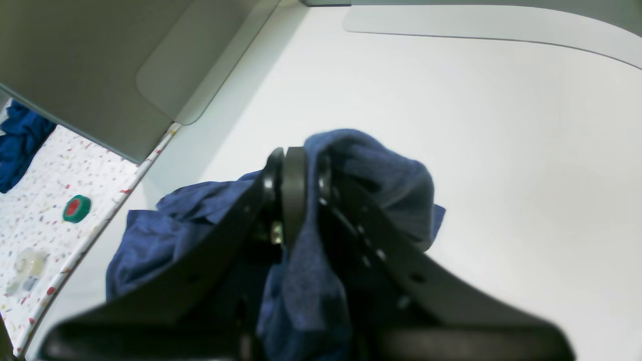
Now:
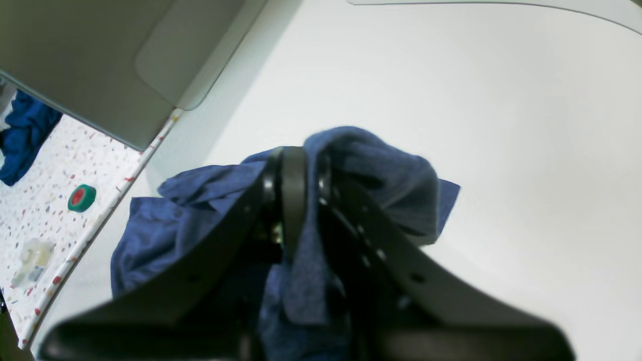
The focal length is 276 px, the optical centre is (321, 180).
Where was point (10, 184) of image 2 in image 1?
[3, 192]
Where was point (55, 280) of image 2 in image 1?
[49, 290]
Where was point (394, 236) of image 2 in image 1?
on the gripper
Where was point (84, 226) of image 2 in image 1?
[78, 237]
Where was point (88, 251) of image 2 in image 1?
[82, 263]
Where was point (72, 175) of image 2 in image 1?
[67, 185]
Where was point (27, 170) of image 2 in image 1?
[21, 178]
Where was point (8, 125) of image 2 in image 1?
[3, 132]
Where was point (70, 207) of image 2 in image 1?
[64, 218]
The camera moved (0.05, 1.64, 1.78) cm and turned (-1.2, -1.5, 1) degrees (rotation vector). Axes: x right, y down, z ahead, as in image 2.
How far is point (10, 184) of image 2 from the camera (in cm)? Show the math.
In image 1: (3, 192)
Lens distortion: too large to triangulate
Depth ≈ 62.0 cm
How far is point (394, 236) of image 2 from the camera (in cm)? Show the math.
In image 1: it moves with the camera, so can't triangulate
Depth ≈ 7.2 cm
